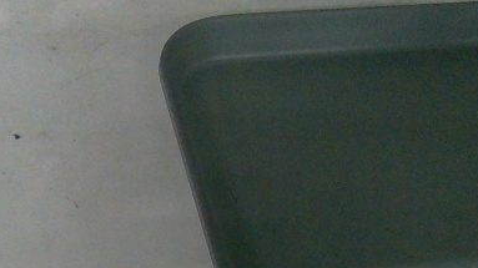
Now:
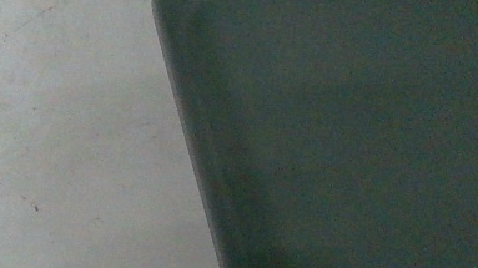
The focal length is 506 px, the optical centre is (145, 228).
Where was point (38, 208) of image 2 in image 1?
[77, 205]
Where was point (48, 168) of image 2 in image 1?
[84, 180]
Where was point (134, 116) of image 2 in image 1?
[145, 147]
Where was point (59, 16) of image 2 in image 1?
[91, 80]
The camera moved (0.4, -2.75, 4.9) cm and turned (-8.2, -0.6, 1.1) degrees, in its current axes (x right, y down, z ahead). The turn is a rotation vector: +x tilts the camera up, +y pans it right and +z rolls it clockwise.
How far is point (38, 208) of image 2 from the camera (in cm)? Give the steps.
Match in image 1: (77, 205)
Lens distortion: small
With the camera's turn undone = (77, 205) rotated by (8.2, 0.6, -1.1) degrees = (80, 133)
Disparity in y = 133 - 208 = -75 px
Pixels from centre = 133 - 228 = -95 px
Depth = (focal length · move down - pixels from centre · move ahead) / disparity = (506 · (-2.75) - (-95) · 4.9) / (-75) = (-1391.5 - (-465.5)) / (-75) = -926 / (-75) = 12.3 cm
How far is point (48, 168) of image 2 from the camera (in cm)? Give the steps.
Match in image 1: (84, 180)
Lens distortion: small
With the camera's turn undone = (84, 180) rotated by (8.2, 0.6, -1.1) degrees = (86, 107)
Disparity in y = 107 - 168 = -61 px
Pixels from centre = 107 - 228 = -121 px
Depth = (focal length · move down - pixels from centre · move ahead) / disparity = (506 · (-2.75) - (-121) · 4.9) / (-61) = (-1391.5 - (-592.9)) / (-61) = -798.6 / (-61) = 13.1 cm
